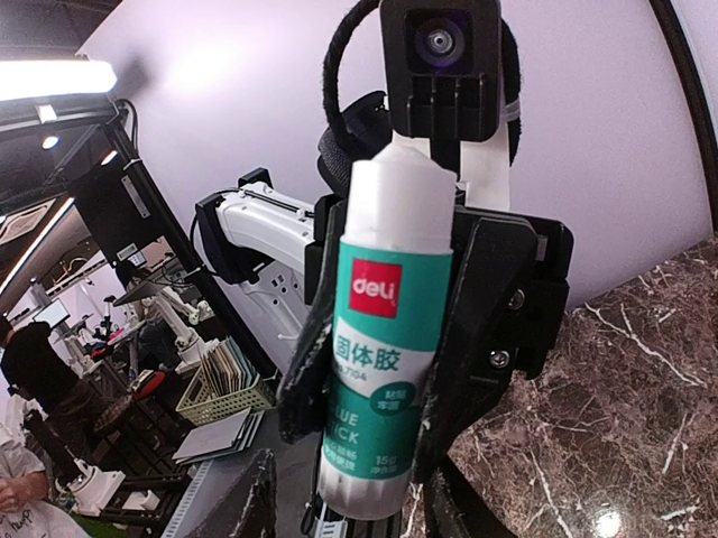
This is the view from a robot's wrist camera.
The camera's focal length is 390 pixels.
Prompt: From this vantage point, how far off is the glue stick at pixel [395, 249] (centimetres)? Round it.
Response: 7

Prompt: Determine whether the glue stick at pixel [395, 249] is wider than 1cm.
Response: Yes

